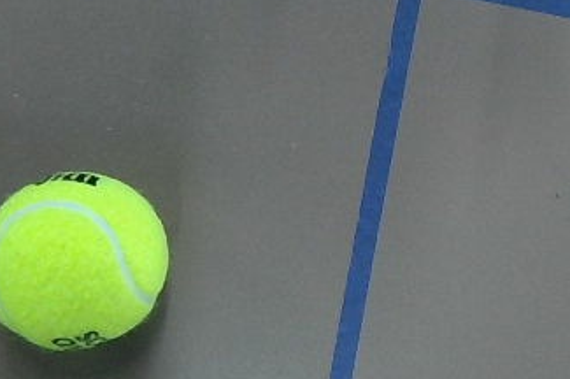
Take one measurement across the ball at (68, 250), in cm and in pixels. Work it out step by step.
True size ≈ 6.3 cm
Edge pixels: (39, 180), (106, 338)
Apparent size = √((106 - 39)² + (338 - 180)²) = 172 px
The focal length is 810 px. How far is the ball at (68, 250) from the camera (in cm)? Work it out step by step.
Depth = focal length × true size / apparent size = 810 × 6.3 / 172 = 29.7 cm
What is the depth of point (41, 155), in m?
0.347
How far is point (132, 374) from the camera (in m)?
0.354
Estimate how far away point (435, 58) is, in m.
0.360
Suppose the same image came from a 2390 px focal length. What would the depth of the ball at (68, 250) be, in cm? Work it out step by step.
Depth = focal length × true size / apparent size = 2390 × 6.3 / 172 = 87.5 cm
